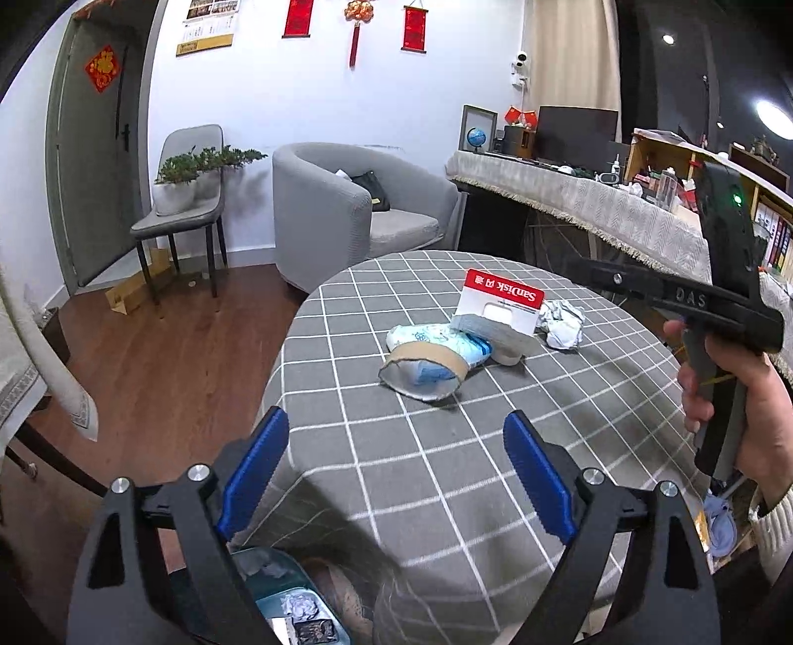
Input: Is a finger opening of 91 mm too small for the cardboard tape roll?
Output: No
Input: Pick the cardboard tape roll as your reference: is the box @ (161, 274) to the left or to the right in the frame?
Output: left
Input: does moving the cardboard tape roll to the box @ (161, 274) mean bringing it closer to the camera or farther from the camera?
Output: farther
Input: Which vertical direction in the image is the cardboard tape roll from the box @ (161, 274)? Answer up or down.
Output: down
